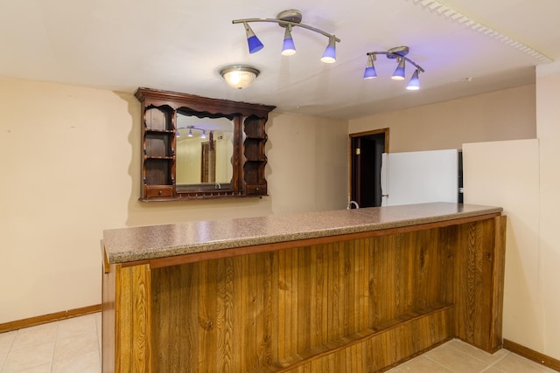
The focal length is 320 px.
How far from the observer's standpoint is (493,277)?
2.45 metres

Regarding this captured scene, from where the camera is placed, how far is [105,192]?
314 cm

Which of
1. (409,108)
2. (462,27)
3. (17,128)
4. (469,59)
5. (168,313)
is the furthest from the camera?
(409,108)

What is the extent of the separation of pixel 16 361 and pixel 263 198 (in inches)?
107

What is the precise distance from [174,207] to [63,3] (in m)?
2.20

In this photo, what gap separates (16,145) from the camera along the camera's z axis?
277 cm

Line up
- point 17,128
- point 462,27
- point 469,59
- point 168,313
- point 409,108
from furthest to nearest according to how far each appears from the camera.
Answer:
point 409,108 > point 17,128 > point 469,59 > point 462,27 > point 168,313

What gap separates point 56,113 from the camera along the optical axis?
2912 mm

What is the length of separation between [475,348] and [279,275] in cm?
184

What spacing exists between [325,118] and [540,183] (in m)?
2.76

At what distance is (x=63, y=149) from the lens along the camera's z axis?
295cm

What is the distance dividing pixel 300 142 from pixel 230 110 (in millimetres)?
1182

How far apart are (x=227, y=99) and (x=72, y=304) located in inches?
99.9

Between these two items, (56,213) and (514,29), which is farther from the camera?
(56,213)

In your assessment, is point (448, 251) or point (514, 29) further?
point (448, 251)

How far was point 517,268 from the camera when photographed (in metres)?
2.47

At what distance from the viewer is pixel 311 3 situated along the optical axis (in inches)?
61.9

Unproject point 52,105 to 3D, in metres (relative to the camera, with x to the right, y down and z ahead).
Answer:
(-2.06, -0.74, 2.89)

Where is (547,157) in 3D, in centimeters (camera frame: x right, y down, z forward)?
(194, -21, 232)

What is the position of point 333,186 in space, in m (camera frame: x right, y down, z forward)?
(0.80, 0.00, 4.77)

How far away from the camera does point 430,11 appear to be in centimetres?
166

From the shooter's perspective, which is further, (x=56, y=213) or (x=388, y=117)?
(x=388, y=117)

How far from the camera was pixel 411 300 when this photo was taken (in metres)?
2.47
